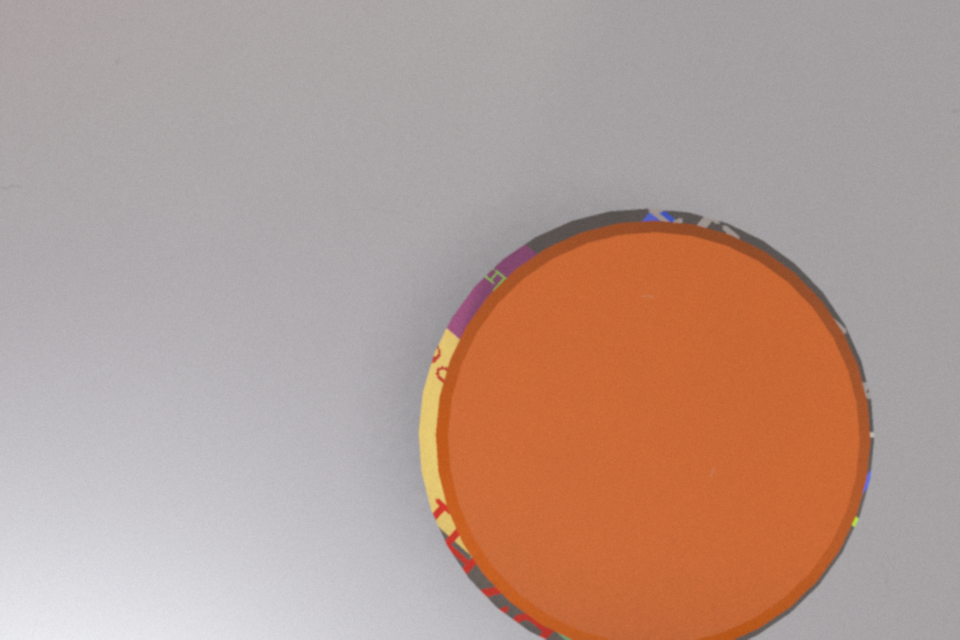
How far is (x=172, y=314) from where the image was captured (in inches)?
23.53

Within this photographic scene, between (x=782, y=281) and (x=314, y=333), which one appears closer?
(x=782, y=281)

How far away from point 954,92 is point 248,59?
0.473 feet

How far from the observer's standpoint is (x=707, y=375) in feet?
1.54

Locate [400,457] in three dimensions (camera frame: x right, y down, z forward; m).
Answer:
(-0.016, 0.028, 0.597)

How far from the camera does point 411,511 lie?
1.958 ft

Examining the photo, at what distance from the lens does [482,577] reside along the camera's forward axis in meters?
0.49

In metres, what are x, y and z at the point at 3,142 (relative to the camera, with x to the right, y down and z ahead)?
(-0.097, -0.036, 0.598)

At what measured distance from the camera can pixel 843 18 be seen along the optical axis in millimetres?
599

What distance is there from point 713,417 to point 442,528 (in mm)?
51

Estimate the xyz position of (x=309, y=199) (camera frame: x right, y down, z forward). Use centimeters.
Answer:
(-3.5, -2.5, 59.8)

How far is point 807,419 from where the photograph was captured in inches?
18.45

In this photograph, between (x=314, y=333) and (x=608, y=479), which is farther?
(x=314, y=333)

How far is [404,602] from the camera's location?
59.6 cm

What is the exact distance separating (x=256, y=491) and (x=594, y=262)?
0.490ft

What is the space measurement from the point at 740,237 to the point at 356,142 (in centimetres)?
13.2

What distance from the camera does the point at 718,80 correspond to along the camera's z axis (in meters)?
0.60

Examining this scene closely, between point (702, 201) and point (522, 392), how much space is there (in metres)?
0.14

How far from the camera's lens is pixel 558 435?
1.537ft
